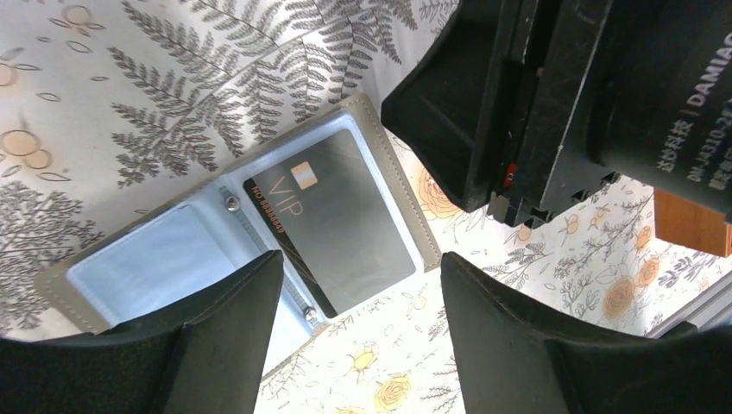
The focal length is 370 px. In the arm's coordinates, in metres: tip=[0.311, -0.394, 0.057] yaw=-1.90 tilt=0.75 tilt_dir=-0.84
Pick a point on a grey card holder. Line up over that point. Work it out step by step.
Grey card holder: pixel (311, 198)
Spot straight below the gripper: (329, 231)
Offset right in the picture: about -0.008 m
Offset up in the picture: about 0.017 m
Picture right, in the arm's axes = (cos(yaw), sin(yaw)) = (cos(-1.90), sin(-1.90)) = (-0.323, -0.946)
Picture up, in the arm's axes = (-sin(yaw), cos(yaw)) = (0.946, -0.323)
Move = offset right * picture right + offset up * picture up = -0.008 * (-0.323, -0.946) + 0.017 * (0.946, -0.323) = (0.019, 0.002) m
Target = tip + move = (0.311, -0.394) + (0.019, 0.002) = (0.330, -0.392) m
Length of the move = sqrt(0.019^2 + 0.002^2) = 0.019 m
Lined up to begin with (within 0.02 m)? 0.019 < 0.02, so yes
